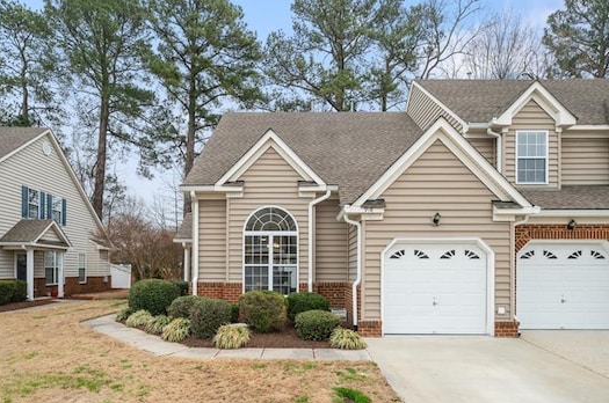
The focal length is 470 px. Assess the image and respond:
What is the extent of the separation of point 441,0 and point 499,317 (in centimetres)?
2105

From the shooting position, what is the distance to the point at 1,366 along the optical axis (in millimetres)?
7816

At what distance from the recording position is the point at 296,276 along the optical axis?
1277 centimetres

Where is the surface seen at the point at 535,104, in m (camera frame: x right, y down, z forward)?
(6.48, -2.72, 13.31)

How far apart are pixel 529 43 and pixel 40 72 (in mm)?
29049

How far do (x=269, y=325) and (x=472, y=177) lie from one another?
5.77 m

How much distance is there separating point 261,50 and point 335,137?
12498mm

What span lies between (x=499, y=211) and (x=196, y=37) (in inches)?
810

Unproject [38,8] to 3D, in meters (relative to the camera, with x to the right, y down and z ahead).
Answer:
(-15.75, -11.45, 27.43)

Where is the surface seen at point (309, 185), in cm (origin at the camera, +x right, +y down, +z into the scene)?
(12, -42, 1264)

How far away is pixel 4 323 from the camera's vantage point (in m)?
12.8

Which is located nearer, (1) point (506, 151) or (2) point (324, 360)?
(2) point (324, 360)

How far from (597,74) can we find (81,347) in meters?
28.3

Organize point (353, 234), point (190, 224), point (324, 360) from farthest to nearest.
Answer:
point (190, 224) > point (353, 234) > point (324, 360)

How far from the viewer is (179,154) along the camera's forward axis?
2873 centimetres

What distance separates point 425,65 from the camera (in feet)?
87.7

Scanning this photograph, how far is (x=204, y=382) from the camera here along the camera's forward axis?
692cm

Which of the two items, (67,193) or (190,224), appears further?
(67,193)

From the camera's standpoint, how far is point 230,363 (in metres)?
8.06

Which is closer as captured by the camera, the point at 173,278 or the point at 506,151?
the point at 506,151

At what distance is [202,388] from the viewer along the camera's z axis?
21.7 feet

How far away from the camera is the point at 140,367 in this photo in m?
7.74

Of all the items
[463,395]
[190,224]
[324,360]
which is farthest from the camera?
[190,224]
